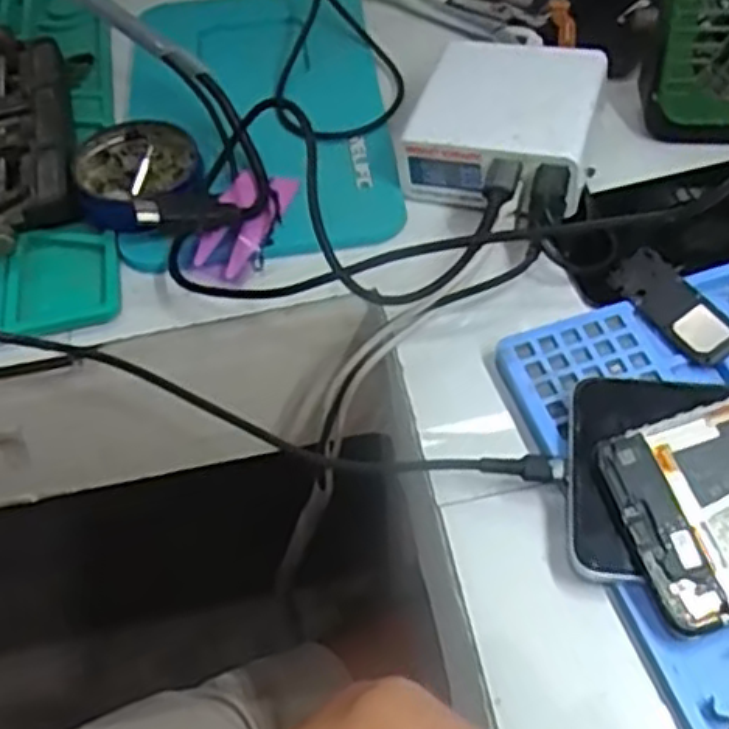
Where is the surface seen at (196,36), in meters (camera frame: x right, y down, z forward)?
(-0.106, -0.206, 0.556)

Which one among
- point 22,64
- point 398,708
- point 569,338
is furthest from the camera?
point 22,64

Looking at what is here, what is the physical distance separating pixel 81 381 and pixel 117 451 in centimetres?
6.3

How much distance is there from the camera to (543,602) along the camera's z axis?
318 mm

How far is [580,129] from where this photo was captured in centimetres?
41.4

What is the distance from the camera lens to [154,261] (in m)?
0.426

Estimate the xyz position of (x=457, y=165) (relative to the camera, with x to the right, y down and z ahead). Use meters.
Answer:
(0.045, -0.095, 0.422)

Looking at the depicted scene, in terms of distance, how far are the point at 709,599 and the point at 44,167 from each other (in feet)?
1.173

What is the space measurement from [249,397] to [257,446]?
0.185 ft

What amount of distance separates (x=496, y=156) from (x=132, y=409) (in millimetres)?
211

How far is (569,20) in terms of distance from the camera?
1.700 feet

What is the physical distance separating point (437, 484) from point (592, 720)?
95mm

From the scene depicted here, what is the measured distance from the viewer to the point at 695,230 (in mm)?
494

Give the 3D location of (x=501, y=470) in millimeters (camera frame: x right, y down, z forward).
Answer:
(51, 39, 338)

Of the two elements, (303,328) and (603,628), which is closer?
(603,628)

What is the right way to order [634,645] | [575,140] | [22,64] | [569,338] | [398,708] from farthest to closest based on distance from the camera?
[22,64] > [575,140] > [569,338] > [634,645] > [398,708]

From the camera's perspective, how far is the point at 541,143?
0.410 m

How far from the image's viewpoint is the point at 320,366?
439mm

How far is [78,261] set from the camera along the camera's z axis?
1.412ft

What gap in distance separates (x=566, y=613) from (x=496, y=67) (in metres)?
0.269

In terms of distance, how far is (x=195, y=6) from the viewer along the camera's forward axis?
56.3 cm

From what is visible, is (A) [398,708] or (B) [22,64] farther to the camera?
(B) [22,64]

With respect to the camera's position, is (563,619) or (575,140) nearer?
(563,619)
